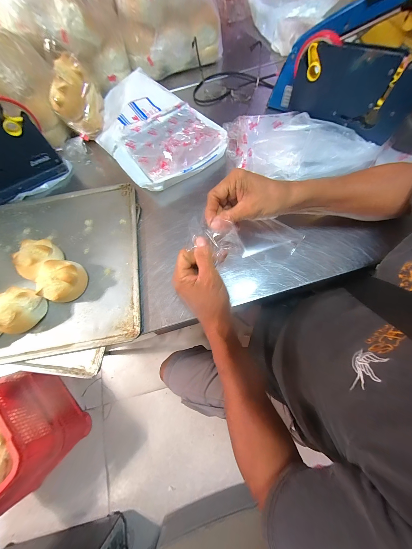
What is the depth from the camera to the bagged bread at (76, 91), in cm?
45.6
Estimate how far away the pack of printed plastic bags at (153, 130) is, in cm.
46.9
